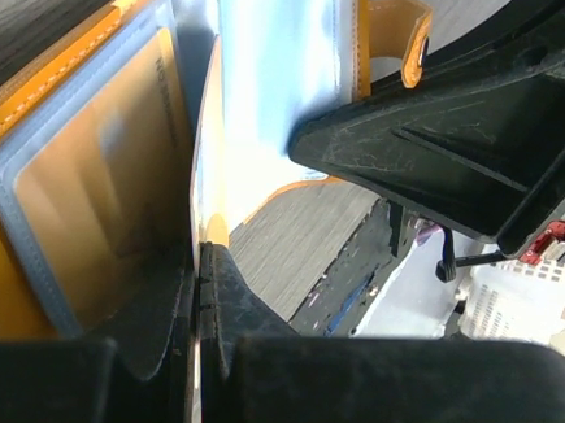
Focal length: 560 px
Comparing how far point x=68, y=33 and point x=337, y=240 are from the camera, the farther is point x=337, y=240.
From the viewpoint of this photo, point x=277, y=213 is 0.235 m away.
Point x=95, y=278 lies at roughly 0.119 m from the camera.
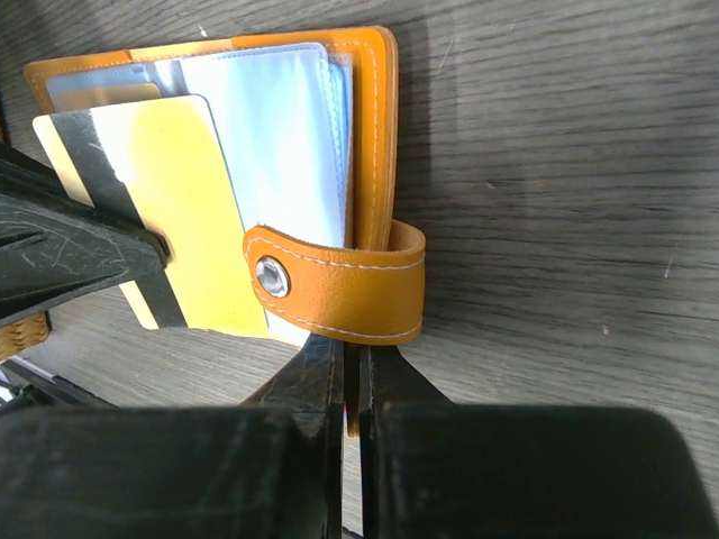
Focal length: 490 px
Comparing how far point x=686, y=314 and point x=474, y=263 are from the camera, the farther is point x=474, y=263.
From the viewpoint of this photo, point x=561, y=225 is 0.103 m away.
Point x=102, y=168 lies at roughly 0.150 m from the camera.
